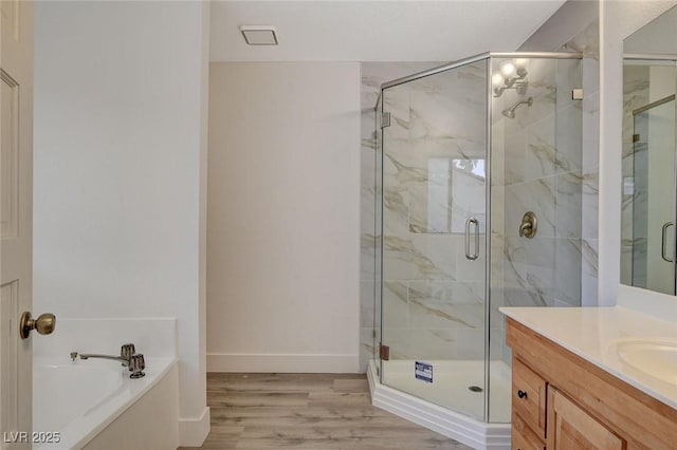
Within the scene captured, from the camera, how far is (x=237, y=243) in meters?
2.92

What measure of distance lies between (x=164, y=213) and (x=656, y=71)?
227cm

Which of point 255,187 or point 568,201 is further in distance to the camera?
point 255,187

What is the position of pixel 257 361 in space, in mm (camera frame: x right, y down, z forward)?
(-629, 1065, 2922)

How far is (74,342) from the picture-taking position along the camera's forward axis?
6.43 ft

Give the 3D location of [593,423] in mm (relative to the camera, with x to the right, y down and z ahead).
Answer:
(671, 521, 988)

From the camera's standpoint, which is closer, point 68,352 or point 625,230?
point 625,230

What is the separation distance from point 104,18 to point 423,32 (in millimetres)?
1873

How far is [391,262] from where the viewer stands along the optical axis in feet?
9.18

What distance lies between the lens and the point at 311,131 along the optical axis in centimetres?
291

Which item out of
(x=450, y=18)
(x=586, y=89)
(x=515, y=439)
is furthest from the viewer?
(x=450, y=18)

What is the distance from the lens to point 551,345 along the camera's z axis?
1186mm

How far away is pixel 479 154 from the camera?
2447mm

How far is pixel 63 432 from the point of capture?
126cm

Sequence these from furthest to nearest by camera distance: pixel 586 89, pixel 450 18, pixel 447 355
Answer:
pixel 447 355 → pixel 450 18 → pixel 586 89

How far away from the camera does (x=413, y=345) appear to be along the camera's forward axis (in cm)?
276

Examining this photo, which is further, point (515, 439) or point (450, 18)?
point (450, 18)

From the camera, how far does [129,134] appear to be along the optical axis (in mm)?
1979

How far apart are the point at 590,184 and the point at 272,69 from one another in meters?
2.29

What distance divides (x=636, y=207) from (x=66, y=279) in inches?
108

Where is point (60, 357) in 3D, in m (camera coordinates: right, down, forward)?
(-1.43, 0.68, 1.93)

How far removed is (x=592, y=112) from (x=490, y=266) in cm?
101

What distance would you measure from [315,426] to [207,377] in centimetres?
107
